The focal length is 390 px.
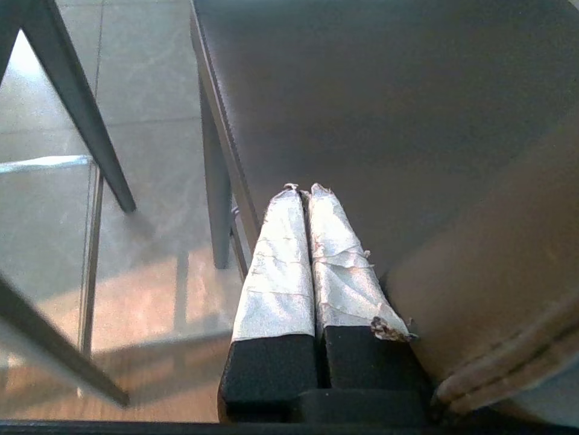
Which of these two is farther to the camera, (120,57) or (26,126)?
(120,57)

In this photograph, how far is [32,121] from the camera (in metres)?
1.039

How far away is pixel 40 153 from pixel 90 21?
617 mm

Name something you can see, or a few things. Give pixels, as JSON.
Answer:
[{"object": "seat", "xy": [393, 90]}]

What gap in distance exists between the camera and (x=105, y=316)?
0.774 m

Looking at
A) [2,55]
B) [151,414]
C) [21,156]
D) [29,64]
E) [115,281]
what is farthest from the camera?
[29,64]

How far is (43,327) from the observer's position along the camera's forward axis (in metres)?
0.387

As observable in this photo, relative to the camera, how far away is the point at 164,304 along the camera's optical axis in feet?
2.630

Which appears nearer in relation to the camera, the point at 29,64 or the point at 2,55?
the point at 2,55

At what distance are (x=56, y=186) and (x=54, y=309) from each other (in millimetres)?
325

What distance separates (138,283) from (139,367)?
17.6 centimetres

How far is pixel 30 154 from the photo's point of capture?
0.978m

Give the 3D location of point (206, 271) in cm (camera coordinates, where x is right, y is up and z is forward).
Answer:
(-18.4, -12.0, 85.3)

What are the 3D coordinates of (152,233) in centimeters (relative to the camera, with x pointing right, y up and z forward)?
(-32.1, -3.8, 89.2)

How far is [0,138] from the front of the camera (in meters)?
0.997

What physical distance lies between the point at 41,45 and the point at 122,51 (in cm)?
82.7

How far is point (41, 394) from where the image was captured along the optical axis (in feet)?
2.237

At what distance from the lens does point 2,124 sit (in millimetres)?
1023
